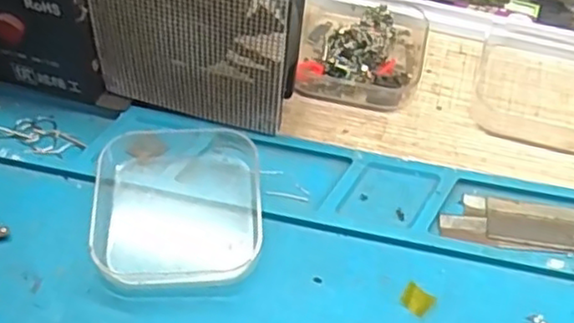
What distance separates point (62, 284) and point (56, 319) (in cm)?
1.3

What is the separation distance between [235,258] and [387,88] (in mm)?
115

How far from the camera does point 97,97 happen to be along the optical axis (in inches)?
11.27

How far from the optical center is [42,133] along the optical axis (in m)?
0.283

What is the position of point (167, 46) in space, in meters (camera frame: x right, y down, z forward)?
(-0.047, -0.045, 0.263)

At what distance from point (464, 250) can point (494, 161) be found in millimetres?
55

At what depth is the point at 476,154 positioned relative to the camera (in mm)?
296

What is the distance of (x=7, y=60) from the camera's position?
0.276 m

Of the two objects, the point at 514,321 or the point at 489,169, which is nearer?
the point at 514,321

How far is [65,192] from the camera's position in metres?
0.265

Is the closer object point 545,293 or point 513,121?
point 545,293

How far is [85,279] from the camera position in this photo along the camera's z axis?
243 millimetres

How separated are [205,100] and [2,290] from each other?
0.354 feet

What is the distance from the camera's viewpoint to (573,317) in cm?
24.4

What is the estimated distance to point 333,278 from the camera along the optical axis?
25.0 centimetres

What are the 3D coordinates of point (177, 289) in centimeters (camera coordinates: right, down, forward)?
(-4.0, 4.7, 24.4)

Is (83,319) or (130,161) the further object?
(130,161)

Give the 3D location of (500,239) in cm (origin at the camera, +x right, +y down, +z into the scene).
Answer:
(8.3, 3.1, 26.3)

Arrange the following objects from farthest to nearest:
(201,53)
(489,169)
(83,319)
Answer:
(489,169), (201,53), (83,319)

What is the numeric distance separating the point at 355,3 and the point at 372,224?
0.421 feet

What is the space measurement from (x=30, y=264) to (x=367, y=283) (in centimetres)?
12.6

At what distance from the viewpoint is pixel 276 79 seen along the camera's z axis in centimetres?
26.2

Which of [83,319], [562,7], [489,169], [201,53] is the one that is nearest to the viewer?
[83,319]
